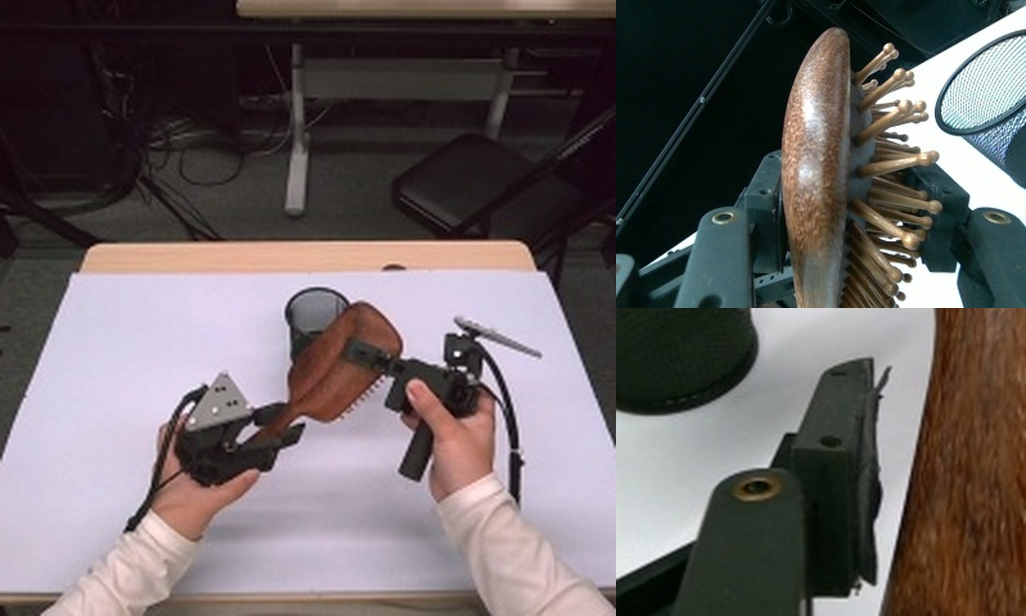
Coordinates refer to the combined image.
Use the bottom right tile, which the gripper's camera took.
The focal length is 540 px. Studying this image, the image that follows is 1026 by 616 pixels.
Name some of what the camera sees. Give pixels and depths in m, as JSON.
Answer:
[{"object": "handle", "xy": [987, 417], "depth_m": 0.073}]

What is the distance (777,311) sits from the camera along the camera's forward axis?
0.30 meters

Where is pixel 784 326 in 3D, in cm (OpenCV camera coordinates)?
(-1.9, -7.2, 29.2)

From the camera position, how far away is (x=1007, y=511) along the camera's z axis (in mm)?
73

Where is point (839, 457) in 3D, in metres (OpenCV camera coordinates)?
(0.003, -0.001, 0.076)

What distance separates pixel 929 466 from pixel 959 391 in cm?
1.1

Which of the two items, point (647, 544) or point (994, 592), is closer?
point (994, 592)

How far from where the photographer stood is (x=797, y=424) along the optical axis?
0.825ft

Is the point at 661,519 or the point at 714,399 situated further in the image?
the point at 714,399

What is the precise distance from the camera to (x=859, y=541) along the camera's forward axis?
81 mm

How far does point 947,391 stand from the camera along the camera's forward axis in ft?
0.24

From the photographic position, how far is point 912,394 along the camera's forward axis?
25.9cm

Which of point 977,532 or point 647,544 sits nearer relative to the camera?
point 977,532

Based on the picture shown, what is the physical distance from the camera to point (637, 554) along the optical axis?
219 mm

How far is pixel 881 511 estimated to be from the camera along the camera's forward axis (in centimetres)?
22.3

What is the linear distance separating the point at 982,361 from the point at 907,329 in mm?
224
